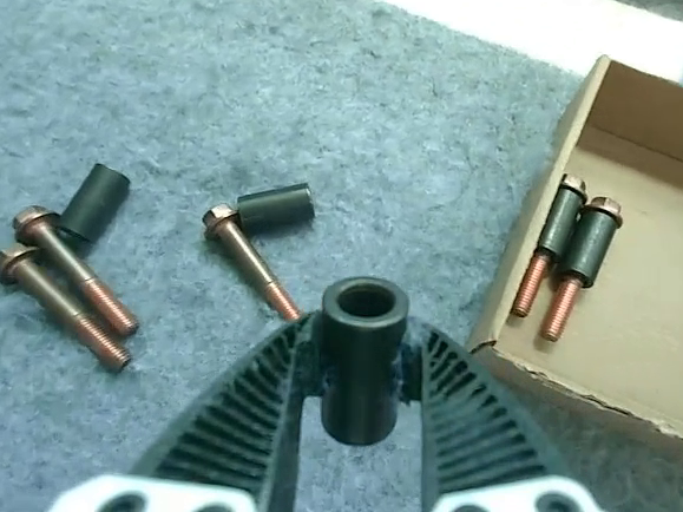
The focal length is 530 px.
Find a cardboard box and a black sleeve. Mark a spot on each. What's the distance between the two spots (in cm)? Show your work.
Cardboard box: pixel (678, 123), depth: about 26.7 cm
Black sleeve: pixel (363, 372), depth: about 11.3 cm
Offset in the image plane: about 17.1 cm
Depth offset = 26.7 - 11.3 = 15.4 cm
Total distance = sqrt(offset in the image plane^2 + depth offset^2) = sqrt(17.1^2 + 15.4^2) = 23.0 cm
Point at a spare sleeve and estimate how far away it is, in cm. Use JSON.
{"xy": [96, 201], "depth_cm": 24.6}
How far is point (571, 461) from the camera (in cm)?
22.9
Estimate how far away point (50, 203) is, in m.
0.26
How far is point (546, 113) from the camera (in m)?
0.30
